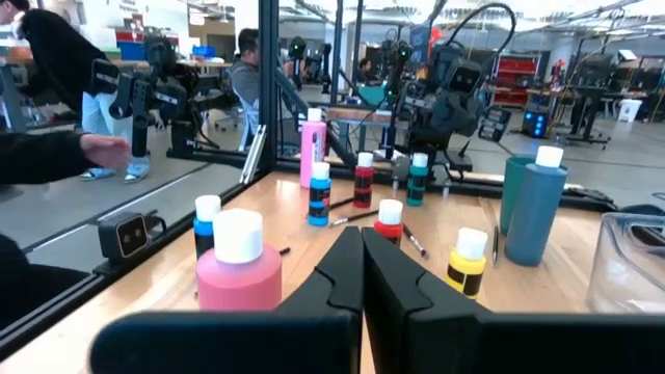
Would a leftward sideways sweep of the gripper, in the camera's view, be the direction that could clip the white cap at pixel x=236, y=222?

yes

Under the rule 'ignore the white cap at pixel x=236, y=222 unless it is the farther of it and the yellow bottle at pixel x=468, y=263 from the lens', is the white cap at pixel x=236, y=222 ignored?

yes

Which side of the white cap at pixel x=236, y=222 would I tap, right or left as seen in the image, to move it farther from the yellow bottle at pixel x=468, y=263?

right

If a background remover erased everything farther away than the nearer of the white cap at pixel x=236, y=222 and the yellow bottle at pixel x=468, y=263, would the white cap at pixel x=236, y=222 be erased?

no

